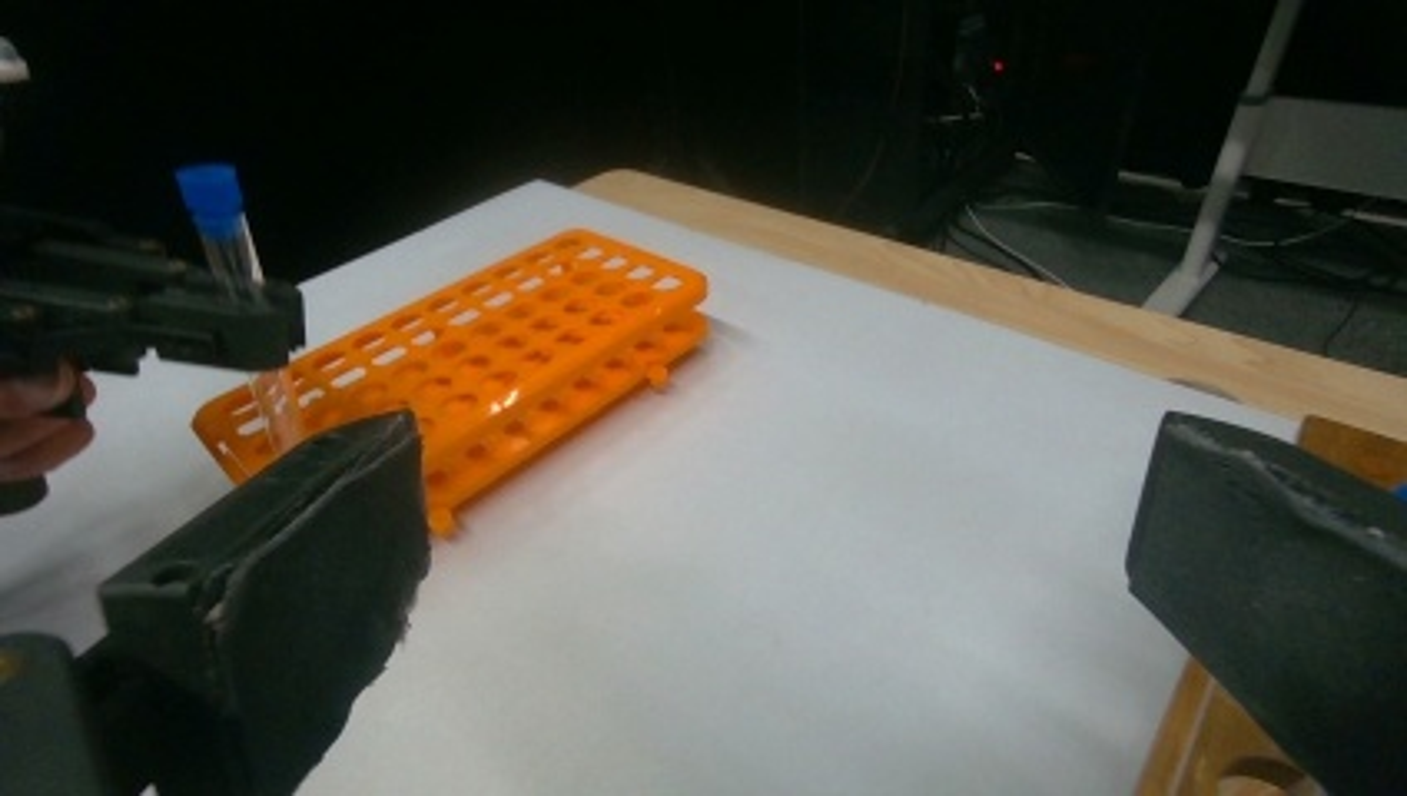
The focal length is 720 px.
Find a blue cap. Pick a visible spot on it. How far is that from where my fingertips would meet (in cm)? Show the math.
Where the fingertips would meet: pixel (758, 438), depth ≈ 11.2 cm
Blue cap: pixel (207, 180), depth ≈ 22.5 cm
Ahead = object depth - fingertip depth = 22.5 - 11.2 = 11.3 cm
Right of the fingertips ≈ -16.4 cm
Down from the fingertips ≈ -7.5 cm
Total distance = √(ahead² + right² + down²) = √(11.3² + (-16.4)² + (-7.5)²) = 21.3 cm
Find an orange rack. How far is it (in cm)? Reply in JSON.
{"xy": [516, 353], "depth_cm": 35.7}
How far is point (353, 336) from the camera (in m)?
0.38
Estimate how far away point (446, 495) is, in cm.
32.3
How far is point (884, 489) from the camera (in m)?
0.33
